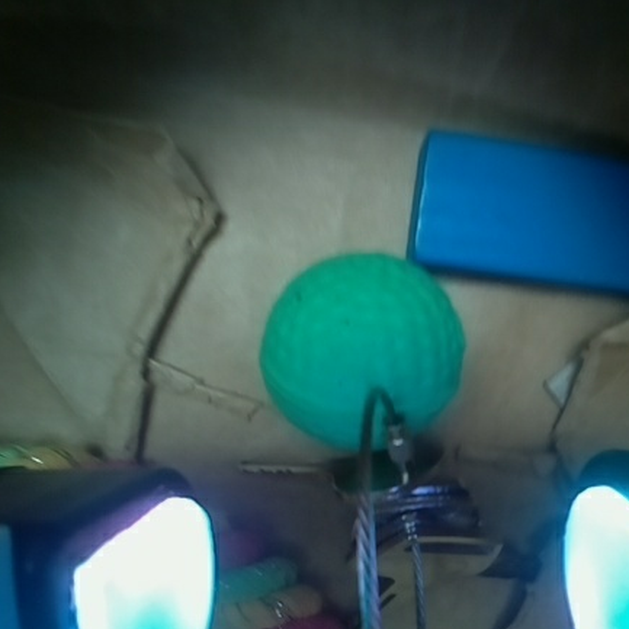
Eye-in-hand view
<question>Could a parallel gripper set to 2 centimeters close around the green ball at (360, 346)?</question>
<answer>no</answer>
<question>The blue block at (546, 212) and the silver keys at (416, 506): distance? Give it in cm.</question>
<answer>Approximately 6.8 centimeters.</answer>
